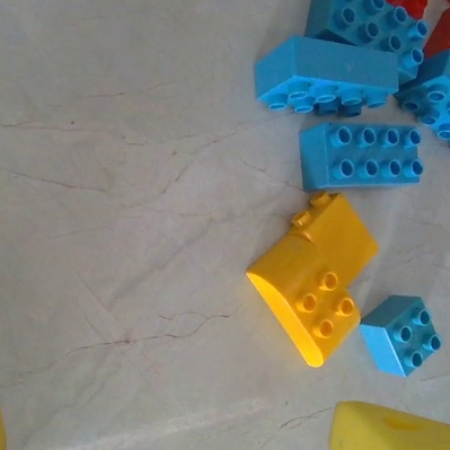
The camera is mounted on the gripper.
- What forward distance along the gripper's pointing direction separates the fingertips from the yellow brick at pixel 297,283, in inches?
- 4 in forward.
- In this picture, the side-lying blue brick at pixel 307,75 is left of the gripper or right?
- Right for the side-lying blue brick at pixel 307,75.
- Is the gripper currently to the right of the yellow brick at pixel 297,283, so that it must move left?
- No.
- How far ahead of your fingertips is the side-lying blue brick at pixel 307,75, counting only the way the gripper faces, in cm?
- Approx. 14 cm.
